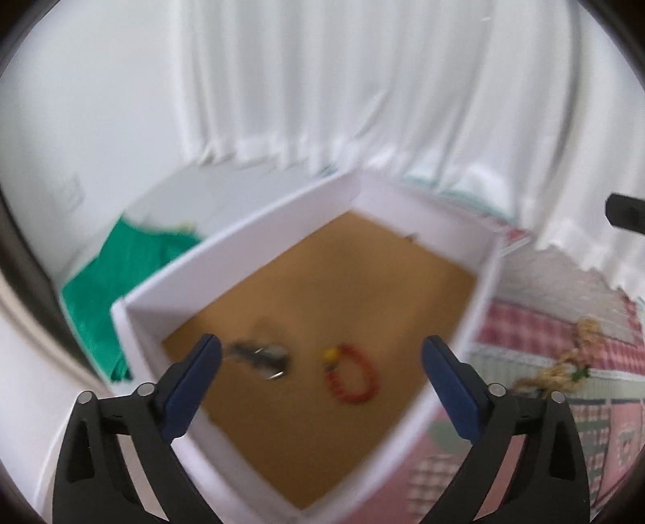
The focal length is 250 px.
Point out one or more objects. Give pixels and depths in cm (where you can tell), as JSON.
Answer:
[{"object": "white box", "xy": [241, 230], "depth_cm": 32.5}, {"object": "red bead bracelet", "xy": [353, 379]}, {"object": "green cloth", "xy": [120, 274], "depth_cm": 35.2}]

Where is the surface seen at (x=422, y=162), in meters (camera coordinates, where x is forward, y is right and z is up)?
(0.585, 0.263, 0.263)

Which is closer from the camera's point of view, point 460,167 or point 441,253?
point 441,253

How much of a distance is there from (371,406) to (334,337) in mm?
101

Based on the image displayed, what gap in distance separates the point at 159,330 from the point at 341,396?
9.99 inches

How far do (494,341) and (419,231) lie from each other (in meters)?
0.24

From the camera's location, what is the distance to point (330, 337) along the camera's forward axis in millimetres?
309

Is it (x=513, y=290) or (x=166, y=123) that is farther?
(x=166, y=123)

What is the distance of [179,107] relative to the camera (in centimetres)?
64.1

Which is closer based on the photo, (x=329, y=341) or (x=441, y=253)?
(x=329, y=341)

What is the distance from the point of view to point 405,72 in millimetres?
432

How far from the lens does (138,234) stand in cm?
39.5

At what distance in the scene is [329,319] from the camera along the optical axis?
0.33m

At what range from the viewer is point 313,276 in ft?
1.26

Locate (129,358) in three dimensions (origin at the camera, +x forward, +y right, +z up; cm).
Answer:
(17.2, -18.5, -9.2)

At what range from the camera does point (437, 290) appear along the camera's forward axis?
36.5 cm

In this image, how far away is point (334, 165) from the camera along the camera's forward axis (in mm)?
642

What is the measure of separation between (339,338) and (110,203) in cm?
77.1
